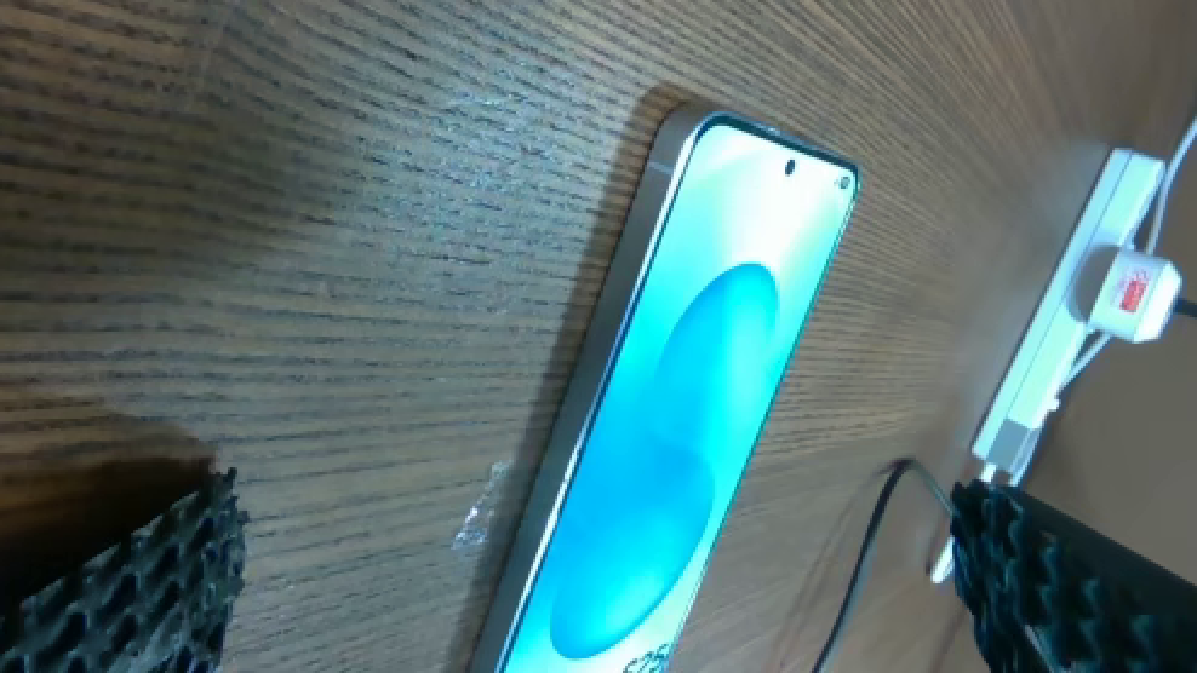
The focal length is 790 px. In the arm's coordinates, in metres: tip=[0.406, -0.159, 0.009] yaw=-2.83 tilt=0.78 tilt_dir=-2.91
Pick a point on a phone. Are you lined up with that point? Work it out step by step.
Phone: pixel (742, 202)
Going straight down, the gripper lands at: (434, 379)
Gap right in the picture ≈ 0.064 m
Gap up in the picture ≈ 0.010 m
Picture right, in the arm's axes = (cos(yaw), sin(yaw)) = (cos(-2.83), sin(-2.83)) = (-0.952, -0.307)
Picture up, in the arm's axes = (-sin(yaw), cos(yaw)) = (0.307, -0.952)
Move = gap right × picture right + gap up × picture up = 0.064 × (-0.952, -0.307) + 0.010 × (0.307, -0.952) = (-0.058, -0.029) m
New position = tip + move = (0.406, -0.159) + (-0.058, -0.029) = (0.348, -0.188) m
Distance to move = √((-0.058)² + (-0.029)²) = 0.065 m
Lined up (within 0.02 m)? 0.065 ≥ 0.02, so no
